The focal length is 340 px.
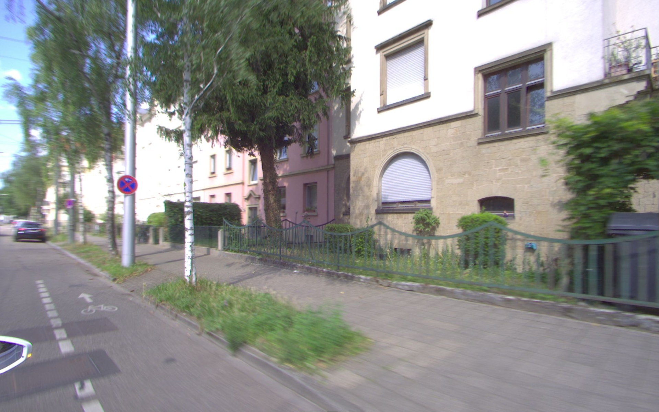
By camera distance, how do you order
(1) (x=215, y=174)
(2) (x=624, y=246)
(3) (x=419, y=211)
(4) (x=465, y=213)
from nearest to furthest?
(2) (x=624, y=246)
(4) (x=465, y=213)
(3) (x=419, y=211)
(1) (x=215, y=174)

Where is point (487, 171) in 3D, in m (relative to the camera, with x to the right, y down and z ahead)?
(4.51, -1.12, 9.62)

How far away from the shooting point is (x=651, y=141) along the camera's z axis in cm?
471

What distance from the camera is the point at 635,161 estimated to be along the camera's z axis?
16.2 ft

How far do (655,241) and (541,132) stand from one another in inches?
191

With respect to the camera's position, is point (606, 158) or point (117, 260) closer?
point (606, 158)

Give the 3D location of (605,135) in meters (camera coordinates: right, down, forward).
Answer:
(4.20, -1.13, 5.13)

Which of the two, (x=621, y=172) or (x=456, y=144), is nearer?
(x=621, y=172)

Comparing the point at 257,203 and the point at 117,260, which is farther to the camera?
the point at 257,203

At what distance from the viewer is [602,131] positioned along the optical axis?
17.0ft

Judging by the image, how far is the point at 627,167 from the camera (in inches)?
194

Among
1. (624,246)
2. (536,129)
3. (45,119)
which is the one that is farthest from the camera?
(45,119)

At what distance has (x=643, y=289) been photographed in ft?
15.0

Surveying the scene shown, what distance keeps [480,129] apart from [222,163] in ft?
69.7

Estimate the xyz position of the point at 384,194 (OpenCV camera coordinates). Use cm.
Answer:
(204, -66, 1259)

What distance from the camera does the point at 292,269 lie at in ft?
31.6

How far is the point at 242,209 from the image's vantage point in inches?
946

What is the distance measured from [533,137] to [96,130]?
14.9 m

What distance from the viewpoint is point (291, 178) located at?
19.8m

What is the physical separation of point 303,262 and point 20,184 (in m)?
57.5

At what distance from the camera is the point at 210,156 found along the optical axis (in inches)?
1117

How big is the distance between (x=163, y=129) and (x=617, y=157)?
1169 cm

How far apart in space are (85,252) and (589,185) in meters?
18.6
